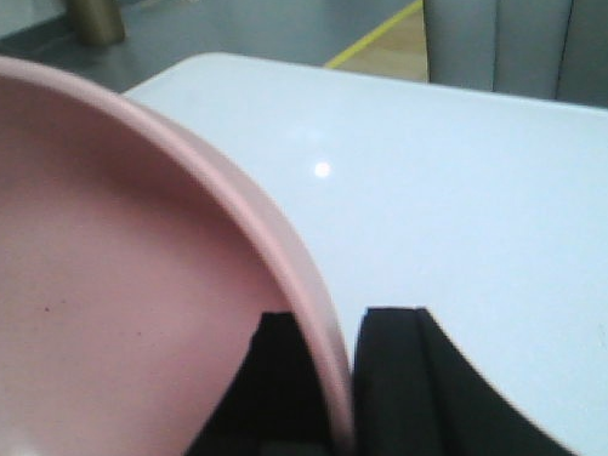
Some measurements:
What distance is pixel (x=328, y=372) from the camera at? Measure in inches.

3.5 inches

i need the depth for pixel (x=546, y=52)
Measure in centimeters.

102.6 centimeters

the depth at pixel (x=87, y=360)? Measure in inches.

6.0 inches

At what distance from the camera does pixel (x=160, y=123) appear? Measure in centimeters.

9.7 centimeters

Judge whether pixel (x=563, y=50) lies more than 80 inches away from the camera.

no

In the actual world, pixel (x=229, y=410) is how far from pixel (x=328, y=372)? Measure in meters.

0.015 meters

